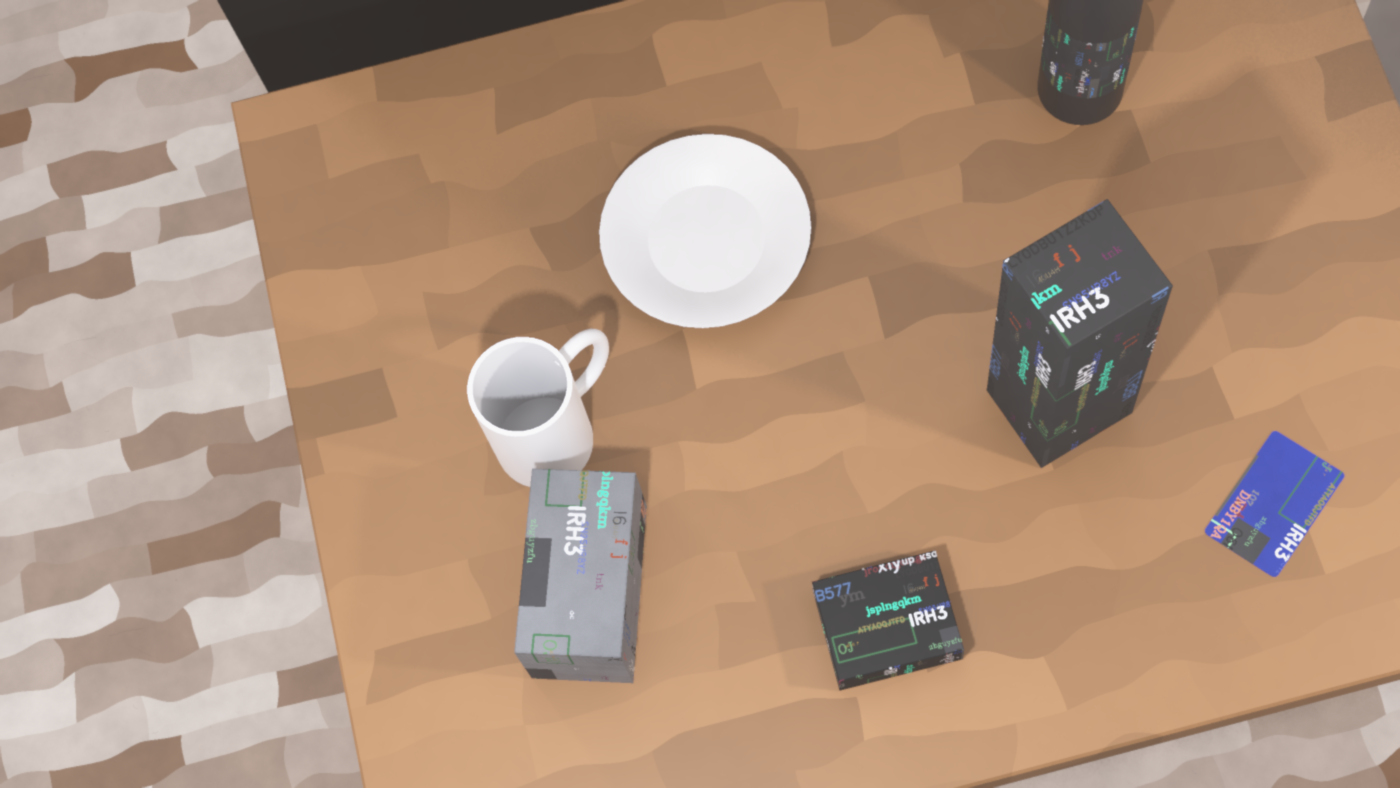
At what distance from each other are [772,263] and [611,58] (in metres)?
0.20

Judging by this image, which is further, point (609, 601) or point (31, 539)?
point (31, 539)

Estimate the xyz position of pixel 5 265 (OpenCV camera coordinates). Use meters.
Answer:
(-0.747, -0.138, 2.348)

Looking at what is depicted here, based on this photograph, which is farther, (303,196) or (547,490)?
(303,196)

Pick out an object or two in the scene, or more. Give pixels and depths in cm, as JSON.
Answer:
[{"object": "box", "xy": [581, 576], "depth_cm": 135.8}]

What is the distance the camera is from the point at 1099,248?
1251mm

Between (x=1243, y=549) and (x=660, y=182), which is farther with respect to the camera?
(x=660, y=182)

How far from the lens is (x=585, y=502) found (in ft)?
4.51

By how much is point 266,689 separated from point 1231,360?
3.623 ft

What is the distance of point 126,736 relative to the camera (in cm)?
215.7

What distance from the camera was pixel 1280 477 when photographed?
141.9cm

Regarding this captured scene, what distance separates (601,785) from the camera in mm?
1385

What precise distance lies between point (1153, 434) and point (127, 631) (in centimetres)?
117.6

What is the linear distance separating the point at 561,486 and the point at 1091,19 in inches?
17.65

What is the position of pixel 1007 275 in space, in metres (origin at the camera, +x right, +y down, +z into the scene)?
(0.178, -0.069, 1.263)

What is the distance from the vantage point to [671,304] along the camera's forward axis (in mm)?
1482

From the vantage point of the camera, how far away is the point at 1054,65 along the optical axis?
1.46 meters

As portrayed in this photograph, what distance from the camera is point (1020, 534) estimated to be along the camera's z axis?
142.1 cm
